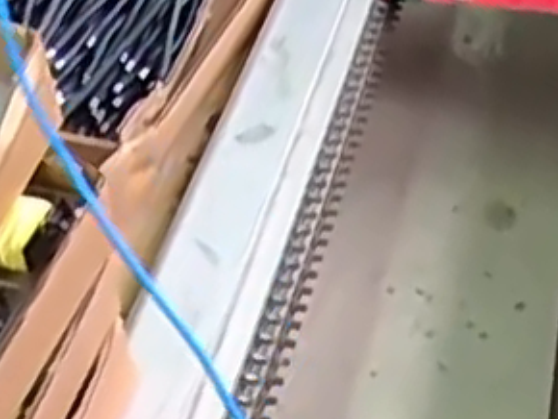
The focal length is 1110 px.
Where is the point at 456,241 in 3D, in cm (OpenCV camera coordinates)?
(9.5, 1.7, 59.1)

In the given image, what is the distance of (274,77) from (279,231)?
0.10 m

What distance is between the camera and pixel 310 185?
488 millimetres

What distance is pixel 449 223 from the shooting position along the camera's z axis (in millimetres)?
599

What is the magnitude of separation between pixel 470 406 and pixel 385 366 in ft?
0.15

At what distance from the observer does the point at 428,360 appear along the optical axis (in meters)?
0.54

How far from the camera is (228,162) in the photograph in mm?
483

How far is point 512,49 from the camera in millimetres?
683

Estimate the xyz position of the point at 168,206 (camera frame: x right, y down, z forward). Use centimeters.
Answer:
(-4.9, -0.2, 50.3)

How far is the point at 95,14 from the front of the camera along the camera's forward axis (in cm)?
51.8

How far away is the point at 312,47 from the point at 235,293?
0.15 meters

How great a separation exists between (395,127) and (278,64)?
145 millimetres

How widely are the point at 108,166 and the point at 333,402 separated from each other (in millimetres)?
159

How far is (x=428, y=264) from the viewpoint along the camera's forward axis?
0.58 metres

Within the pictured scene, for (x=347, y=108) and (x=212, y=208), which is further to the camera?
(x=347, y=108)

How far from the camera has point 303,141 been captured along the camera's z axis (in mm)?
498

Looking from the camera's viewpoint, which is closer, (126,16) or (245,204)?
(245,204)

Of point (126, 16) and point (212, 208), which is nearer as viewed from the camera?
point (212, 208)

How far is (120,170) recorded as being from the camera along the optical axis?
0.47 metres

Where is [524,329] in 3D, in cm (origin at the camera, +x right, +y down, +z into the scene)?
(12.2, 6.0, 54.5)

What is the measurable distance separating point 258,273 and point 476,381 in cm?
14.0
